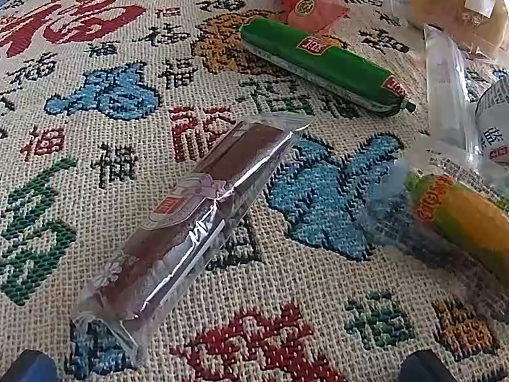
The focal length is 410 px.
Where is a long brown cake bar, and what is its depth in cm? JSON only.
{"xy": [194, 226], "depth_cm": 12.1}
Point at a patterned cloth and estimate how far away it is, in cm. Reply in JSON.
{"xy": [260, 378], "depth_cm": 10.7}
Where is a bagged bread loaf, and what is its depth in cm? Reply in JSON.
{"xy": [461, 8], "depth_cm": 19.7}
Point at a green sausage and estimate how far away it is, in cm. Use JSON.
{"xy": [322, 64], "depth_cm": 17.2}
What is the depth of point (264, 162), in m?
0.14
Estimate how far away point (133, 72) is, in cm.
19.8
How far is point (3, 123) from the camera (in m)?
0.18
